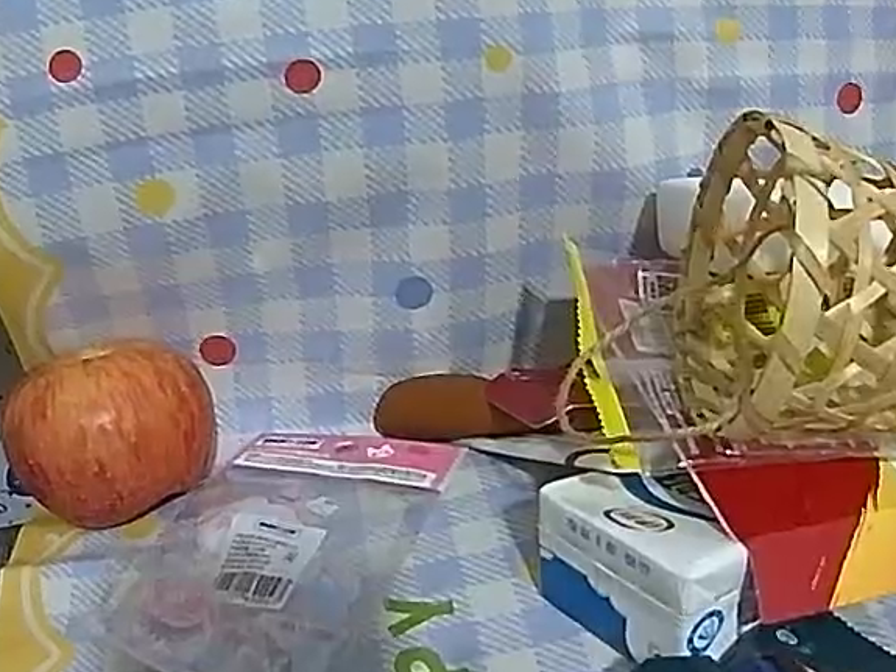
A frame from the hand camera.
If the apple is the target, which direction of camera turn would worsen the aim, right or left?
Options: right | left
right

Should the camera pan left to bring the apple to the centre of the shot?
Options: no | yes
yes

